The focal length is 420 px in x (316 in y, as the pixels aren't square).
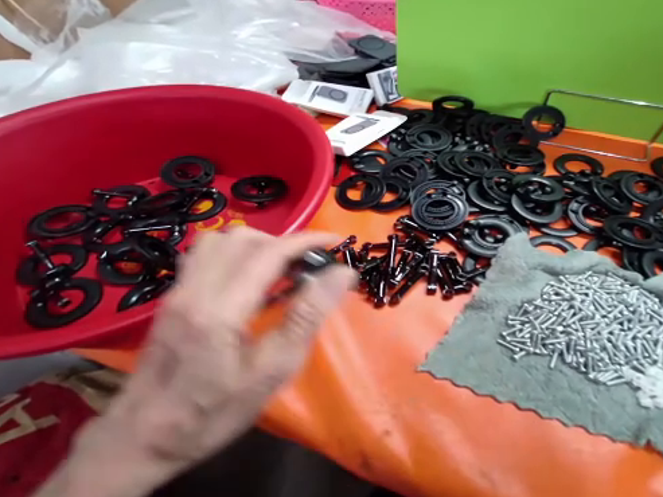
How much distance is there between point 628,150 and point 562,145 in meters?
0.085

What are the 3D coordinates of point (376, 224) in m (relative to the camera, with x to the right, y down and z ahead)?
(0.050, -0.038, 0.445)

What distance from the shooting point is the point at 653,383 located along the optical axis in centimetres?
30.5

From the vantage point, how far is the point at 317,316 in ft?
0.618

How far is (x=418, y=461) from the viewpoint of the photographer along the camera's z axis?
1.037 feet

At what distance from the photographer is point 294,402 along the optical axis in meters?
0.351

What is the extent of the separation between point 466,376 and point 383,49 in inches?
22.95

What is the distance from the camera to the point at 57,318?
42.4 cm

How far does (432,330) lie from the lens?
0.365 metres

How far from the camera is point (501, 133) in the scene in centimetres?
48.3

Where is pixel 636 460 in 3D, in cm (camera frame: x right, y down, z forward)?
(20.5, 18.3, 28.9)

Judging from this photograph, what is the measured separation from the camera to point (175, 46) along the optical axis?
1.704ft

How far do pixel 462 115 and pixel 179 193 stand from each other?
0.364 meters

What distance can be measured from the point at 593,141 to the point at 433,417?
454 mm

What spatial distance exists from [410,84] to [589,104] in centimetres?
24.0

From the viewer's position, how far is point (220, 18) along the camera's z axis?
0.495 m

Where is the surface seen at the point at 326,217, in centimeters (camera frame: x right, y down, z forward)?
(-0.2, -5.0, 47.2)
